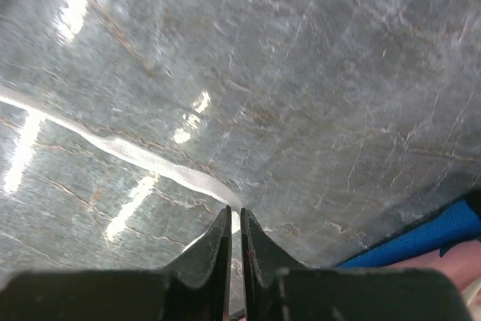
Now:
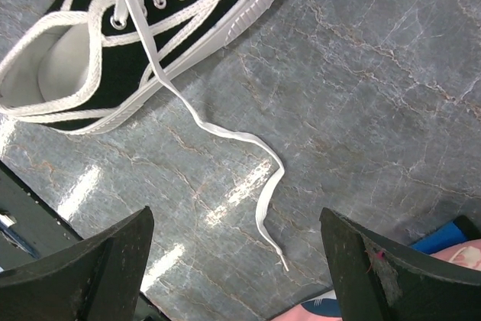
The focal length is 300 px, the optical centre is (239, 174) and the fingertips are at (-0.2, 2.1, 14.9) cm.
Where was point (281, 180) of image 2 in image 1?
[209, 174]
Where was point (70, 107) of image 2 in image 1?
out of view
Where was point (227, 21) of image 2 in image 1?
out of view
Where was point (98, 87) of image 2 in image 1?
out of view
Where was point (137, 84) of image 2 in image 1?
out of view
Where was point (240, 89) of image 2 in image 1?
[94, 35]
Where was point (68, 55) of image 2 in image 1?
out of view
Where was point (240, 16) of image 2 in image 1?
out of view
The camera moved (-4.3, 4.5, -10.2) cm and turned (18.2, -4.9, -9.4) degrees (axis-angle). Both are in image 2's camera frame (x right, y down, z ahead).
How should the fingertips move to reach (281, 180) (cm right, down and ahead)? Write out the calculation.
Match in image 1: (209, 174)
Lens distortion: small
Without the rotation = (209, 174) rotated by (-18.2, 4.9, 9.4) degrees = (226, 269)
Disparity in y = 269 - 180 = 89 px
Pixels from centre = 269 - 174 = 95 px
Depth = (focal length * move down - pixels from centre * move ahead) / disparity = (300 * 4.5 - 95 * (-10.2)) / 89 = (1350 - (-969)) / 89 = 2319 / 89 = 26.1 cm
Right of the camera = (x - centre x) * depth / focal length = (281 - 239) * 26.1 / 300 = 3.7 cm
Down from the camera = (y - centre y) * depth / focal length = (180 - 174) * 26.1 / 300 = 0.5 cm
From the fingertips = (right, down, depth) - fingertips = (3.7, 0.5, 26.1) - (-0.2, 2.1, 14.9) = (3.9, -1.6, 11.2) cm
Between the fingers? no
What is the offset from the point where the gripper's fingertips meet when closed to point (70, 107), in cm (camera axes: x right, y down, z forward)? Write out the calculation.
Match in image 1: out of view, so can't triangulate
Depth by eye ≈ 19.9 cm
Right of the camera ≈ -11.4 cm
Down from the camera ≈ -4.5 cm
From the fingertips = (right, down, depth) - fingertips = (-11.4, -4.5, 19.9) - (-0.2, 2.1, 14.9) = (-11.2, -6.6, 5.0) cm
Between the fingers? no
